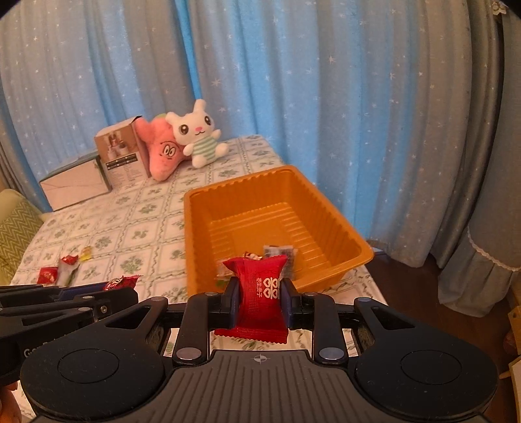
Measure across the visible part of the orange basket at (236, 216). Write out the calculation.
Actual span: about 23.1 cm
Edges: (185, 232), (351, 226)
Span in pixels = sqrt((351 - 185)^2 + (232 - 226)^2) = 166 px
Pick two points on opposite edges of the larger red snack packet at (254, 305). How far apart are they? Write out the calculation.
Actual span: about 4.7 cm
Edges: (250, 339), (260, 260)
Span in pixels = sqrt((260 - 250)^2 + (339 - 260)^2) = 80 px
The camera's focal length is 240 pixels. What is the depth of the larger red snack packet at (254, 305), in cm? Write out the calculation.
Distance from the camera = focal length * actual span / span in pixels = 240 * 4.7 / 80 = 14.1 cm
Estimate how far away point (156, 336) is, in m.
0.070
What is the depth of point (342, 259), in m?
0.310
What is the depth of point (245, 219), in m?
0.449
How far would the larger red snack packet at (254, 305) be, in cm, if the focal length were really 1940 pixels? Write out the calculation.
Distance from the camera = focal length * actual span / span in pixels = 1940 * 4.7 / 80 = 114.0 cm
